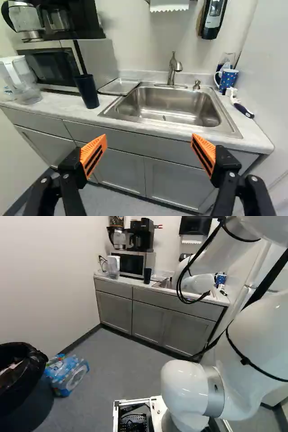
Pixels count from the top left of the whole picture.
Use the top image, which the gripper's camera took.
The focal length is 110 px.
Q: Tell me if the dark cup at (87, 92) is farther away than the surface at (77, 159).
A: yep
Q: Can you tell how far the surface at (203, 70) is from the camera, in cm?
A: 83.6
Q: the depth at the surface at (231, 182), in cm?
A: 9.6
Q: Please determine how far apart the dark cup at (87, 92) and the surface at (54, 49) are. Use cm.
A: 32.4
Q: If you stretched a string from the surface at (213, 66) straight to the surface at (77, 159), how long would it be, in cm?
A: 97.8
